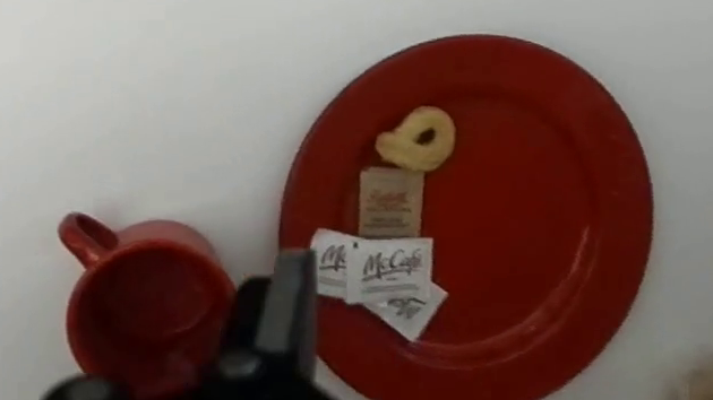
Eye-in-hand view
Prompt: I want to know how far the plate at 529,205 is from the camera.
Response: 57.0 centimetres

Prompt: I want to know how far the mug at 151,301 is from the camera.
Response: 51.1 centimetres

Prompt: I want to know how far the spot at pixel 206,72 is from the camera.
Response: 51.6 centimetres

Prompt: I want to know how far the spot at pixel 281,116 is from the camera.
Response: 52.9 centimetres

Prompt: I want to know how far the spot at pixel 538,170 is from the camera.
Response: 56.6 centimetres

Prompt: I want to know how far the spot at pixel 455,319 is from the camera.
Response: 57.0 centimetres

